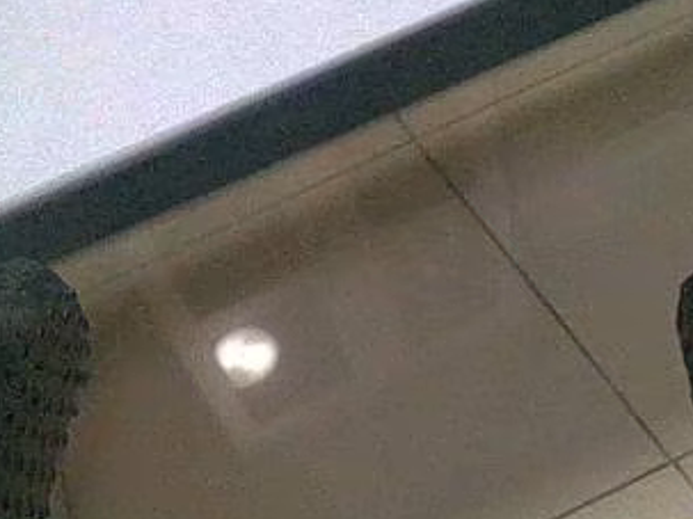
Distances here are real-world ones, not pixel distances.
How far do you reckon point (x=497, y=3) is from point (x=234, y=122)? -> ~5.4 centimeters.
Is point (x=234, y=122) at less than 40 centimeters from the camera? Reply YES or NO. -> YES.
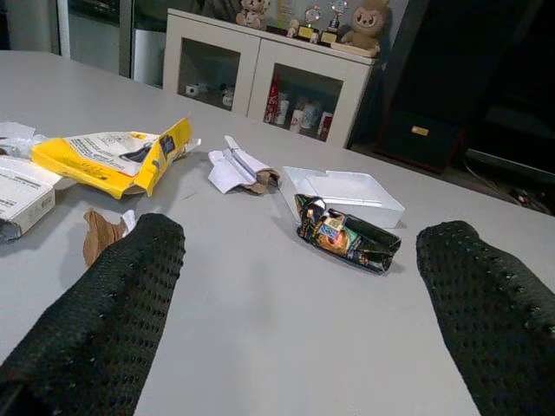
How far do you reckon point (x=342, y=100) is from point (x=325, y=242)? -> ~82.4 centimeters.
Is point (x=521, y=381) at less than 10 centimeters from the camera? Reply YES or NO. -> YES.
